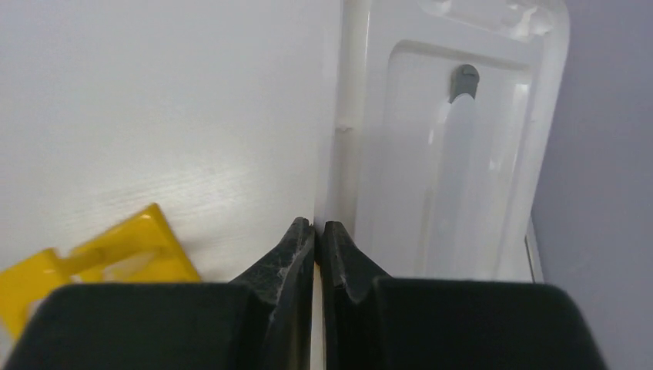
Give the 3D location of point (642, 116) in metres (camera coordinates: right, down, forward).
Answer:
(0.241, -0.051, 0.249)

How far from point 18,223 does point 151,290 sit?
0.330m

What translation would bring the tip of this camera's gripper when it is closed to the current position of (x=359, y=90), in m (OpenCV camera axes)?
(0.019, -0.061, 0.003)

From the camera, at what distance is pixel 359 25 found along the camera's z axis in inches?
5.77

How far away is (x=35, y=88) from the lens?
270 mm

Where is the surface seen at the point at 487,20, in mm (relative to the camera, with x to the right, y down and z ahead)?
(77, -77, 155)

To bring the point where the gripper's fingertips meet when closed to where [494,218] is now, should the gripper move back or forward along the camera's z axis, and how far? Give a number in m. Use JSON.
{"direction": "forward", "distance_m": 0.028}

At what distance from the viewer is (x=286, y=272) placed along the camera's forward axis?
0.083 m

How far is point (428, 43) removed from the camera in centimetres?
15.4

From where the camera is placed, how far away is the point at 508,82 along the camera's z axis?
0.546 feet

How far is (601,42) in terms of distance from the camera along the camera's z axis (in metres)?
0.263

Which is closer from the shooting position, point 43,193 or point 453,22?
point 453,22

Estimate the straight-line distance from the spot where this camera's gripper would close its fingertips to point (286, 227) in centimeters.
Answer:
15.5

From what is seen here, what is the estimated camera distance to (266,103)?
0.299 m

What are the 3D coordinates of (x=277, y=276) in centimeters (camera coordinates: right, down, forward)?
(-1.1, 2.2, 8.0)

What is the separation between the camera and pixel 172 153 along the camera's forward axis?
0.286m

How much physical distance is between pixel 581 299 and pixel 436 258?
0.853ft

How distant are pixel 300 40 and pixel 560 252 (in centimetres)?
33.1

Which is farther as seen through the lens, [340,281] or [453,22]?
[453,22]

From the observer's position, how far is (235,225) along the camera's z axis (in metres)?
0.293

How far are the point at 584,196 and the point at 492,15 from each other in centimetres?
24.2

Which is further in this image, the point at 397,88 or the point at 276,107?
the point at 276,107

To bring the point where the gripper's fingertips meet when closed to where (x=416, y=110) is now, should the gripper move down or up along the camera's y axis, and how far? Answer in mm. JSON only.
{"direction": "up", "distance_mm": 53}

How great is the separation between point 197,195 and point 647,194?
366 millimetres

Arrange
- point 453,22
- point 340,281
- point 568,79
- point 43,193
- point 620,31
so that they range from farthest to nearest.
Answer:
point 568,79, point 43,193, point 620,31, point 453,22, point 340,281

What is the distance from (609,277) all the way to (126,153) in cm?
44.5

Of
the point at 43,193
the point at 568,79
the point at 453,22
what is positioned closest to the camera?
the point at 453,22
